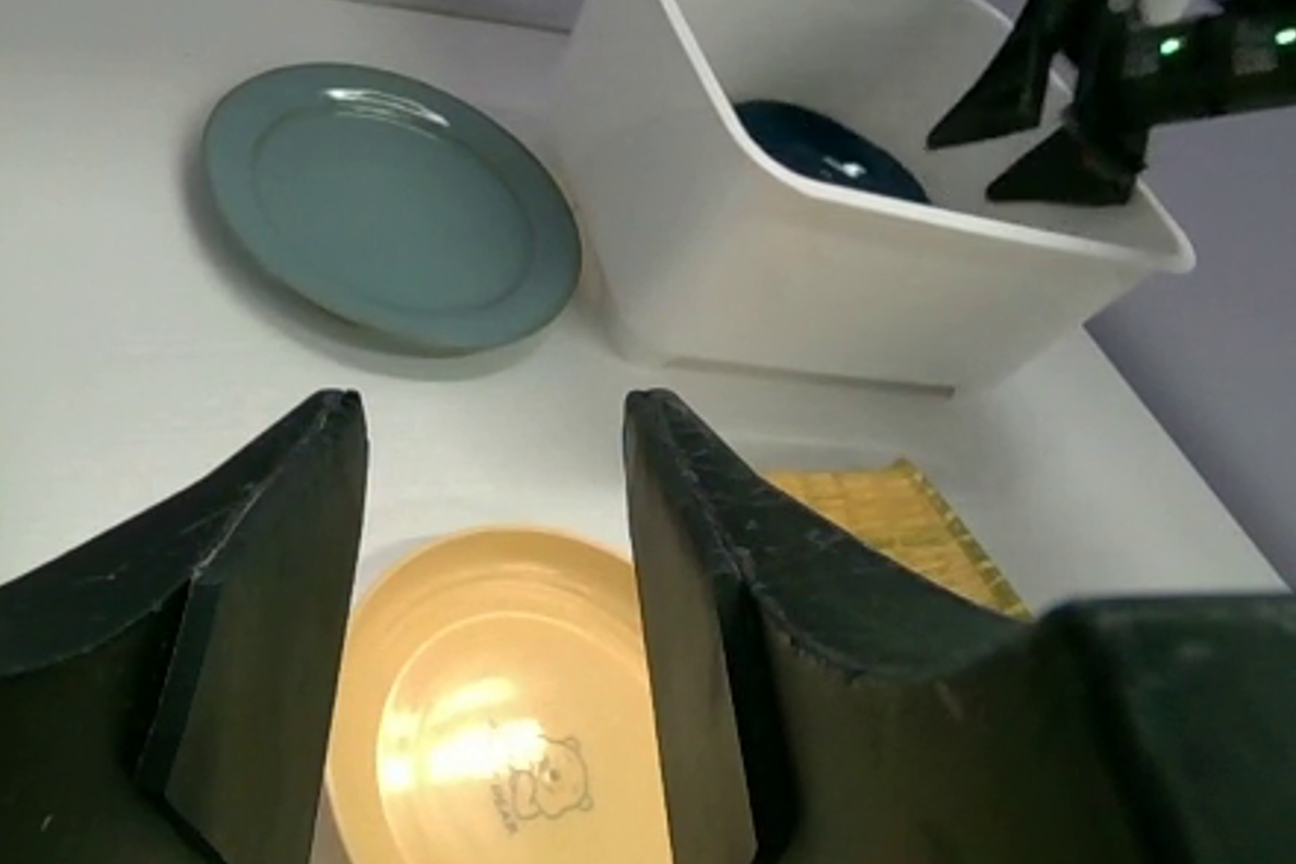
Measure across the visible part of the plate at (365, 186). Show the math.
Real span ≈ 21.9 cm
Opposite edges: (212, 114), (572, 294)
Apparent span = √((572 − 212)² + (294 − 114)²) = 402 px
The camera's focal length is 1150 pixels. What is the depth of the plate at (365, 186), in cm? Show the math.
Depth = focal length × real span / apparent span = 1150 × 21.9 / 402 = 62.6 cm
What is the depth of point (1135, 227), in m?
0.695
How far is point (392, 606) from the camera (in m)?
0.471
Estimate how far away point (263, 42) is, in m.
0.712
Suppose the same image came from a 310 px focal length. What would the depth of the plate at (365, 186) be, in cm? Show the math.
Depth = focal length × real span / apparent span = 310 × 21.9 / 402 = 16.9 cm
